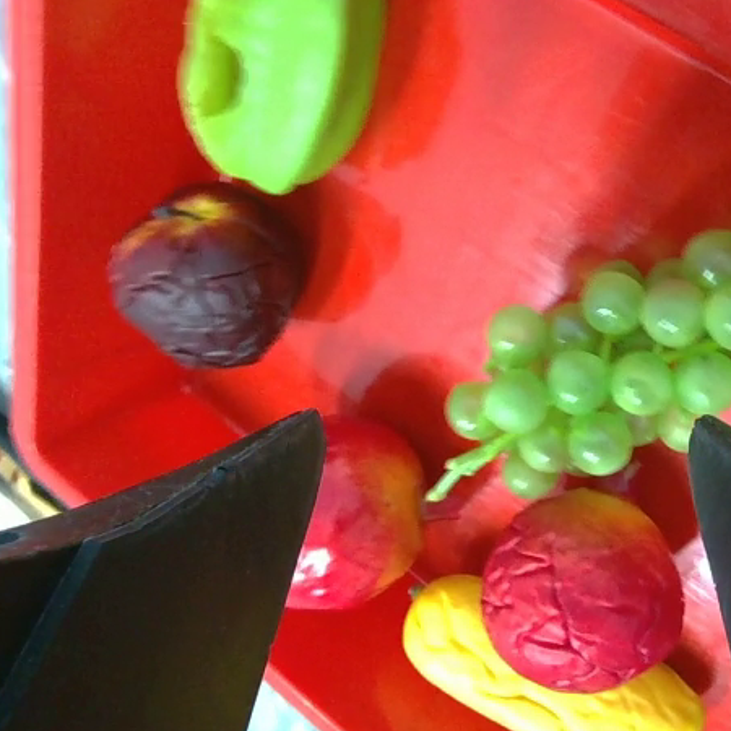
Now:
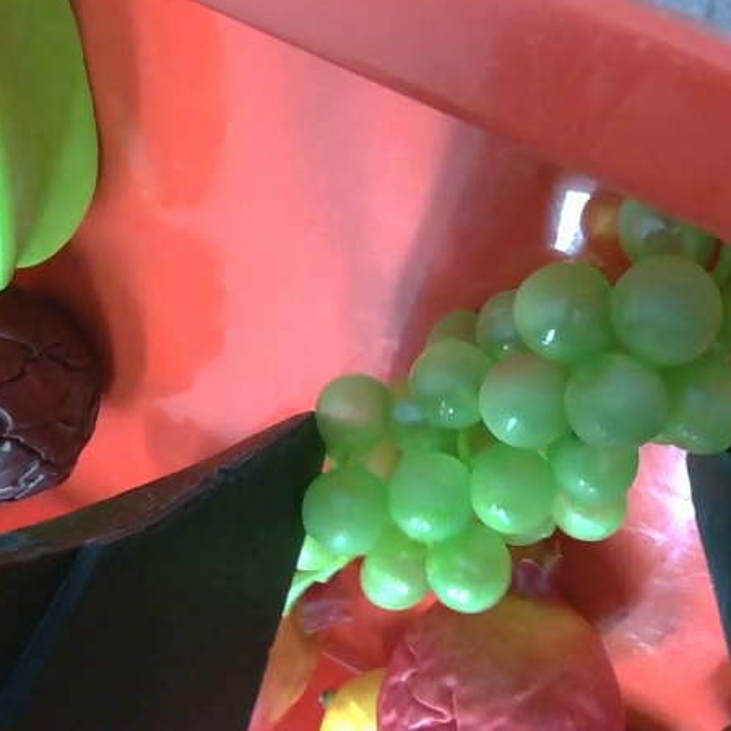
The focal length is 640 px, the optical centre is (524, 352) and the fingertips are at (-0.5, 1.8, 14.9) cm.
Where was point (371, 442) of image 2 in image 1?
[529, 353]
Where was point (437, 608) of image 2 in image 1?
[541, 499]
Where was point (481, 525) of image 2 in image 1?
[612, 410]
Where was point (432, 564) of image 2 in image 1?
[573, 433]
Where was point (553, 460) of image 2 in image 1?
[676, 372]
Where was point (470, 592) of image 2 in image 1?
[599, 457]
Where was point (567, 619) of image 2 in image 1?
[642, 515]
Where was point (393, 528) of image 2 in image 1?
[548, 407]
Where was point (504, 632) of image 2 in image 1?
[593, 508]
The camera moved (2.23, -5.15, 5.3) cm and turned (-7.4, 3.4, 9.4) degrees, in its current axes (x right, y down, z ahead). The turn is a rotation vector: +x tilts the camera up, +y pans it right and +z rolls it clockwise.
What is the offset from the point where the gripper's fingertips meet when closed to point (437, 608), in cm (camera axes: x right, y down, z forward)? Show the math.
In image 1: (541, 499)
Lens distortion: small
With the camera's turn undone = (541, 499) rotated by (7.4, -3.4, -9.4) degrees = (520, 413)
Shift in y = 413 - 608 = -195 px
Pixels from centre = 413 - 352 = 61 px
Depth = (focal length · move down - pixels from centre · move ahead) / shift = (640 · (-5.15) - 61 · 5.3) / (-195) = (-3296 - 323.3) / (-195) = -3619.3 / (-195) = 18.6 cm
Right of the camera = (x - centre x) · depth / focal length = (437 - 524) · 18.6 / 640 = -2.5 cm
Down from the camera = (y - centre y) · depth / focal length = (608 - 352) · 18.6 / 640 = 7.4 cm
From the fingertips = (right, down, depth) - fingertips = (-2.5, 7.4, 18.6) - (-0.5, 1.8, 14.9) = (-2.0, 5.6, 3.7) cm
Would closing now pinch that exact spot? no
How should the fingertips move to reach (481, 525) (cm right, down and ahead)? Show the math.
In image 1: (612, 410)
Lens distortion: small
With the camera's turn undone = (612, 410) rotated by (7.4, -3.4, -9.4) degrees = (575, 315)
Shift in y = 315 - 525 = -210 px
Pixels from centre = 315 - 352 = -37 px
Depth = (focal length · move down - pixels from centre · move ahead) / shift = (640 · (-5.15) - (-37) · 5.3) / (-210) = (-3296 - (-196.1)) / (-210) = -3099.9 / (-210) = 14.8 cm
Right of the camera = (x - centre x) · depth / focal length = (481 - 524) · 14.8 / 640 = -1.0 cm
Down from the camera = (y - centre y) · depth / focal length = (525 - 352) · 14.8 / 640 = 4.0 cm
From the fingertips = (right, down, depth) - fingertips = (-1.0, 4.0, 14.8) - (-0.5, 1.8, 14.9) = (-0.5, 2.2, -0.1) cm
Would closing now pinch that exact spot? maybe
